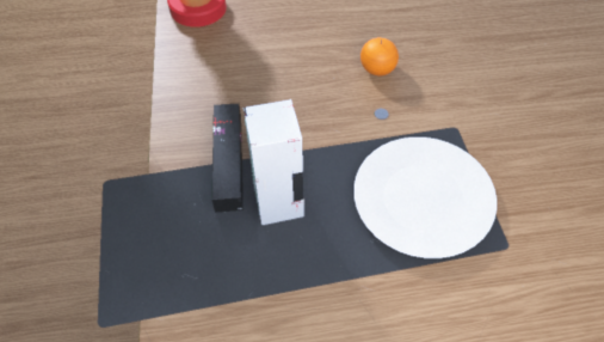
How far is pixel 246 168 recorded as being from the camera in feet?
3.243

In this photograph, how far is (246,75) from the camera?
1111 millimetres

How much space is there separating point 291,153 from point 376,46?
0.367 meters

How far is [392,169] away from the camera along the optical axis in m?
0.973

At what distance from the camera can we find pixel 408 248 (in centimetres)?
87.9

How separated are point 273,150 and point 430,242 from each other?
11.37 inches

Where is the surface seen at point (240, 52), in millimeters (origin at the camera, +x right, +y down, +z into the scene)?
(-119, -231, 1148)

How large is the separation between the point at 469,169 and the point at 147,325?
1.784 feet

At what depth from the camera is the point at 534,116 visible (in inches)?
41.02

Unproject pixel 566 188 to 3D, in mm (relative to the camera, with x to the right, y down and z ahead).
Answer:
(437, 29, 952)

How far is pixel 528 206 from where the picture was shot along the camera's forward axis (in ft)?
3.064

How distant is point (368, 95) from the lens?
1.078 meters

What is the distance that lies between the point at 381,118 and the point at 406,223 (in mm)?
214

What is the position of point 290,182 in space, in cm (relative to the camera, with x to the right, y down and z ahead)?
(-1.5, 1.6, 84.8)

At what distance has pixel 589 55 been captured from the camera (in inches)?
44.52

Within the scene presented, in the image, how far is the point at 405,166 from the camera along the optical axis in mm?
978
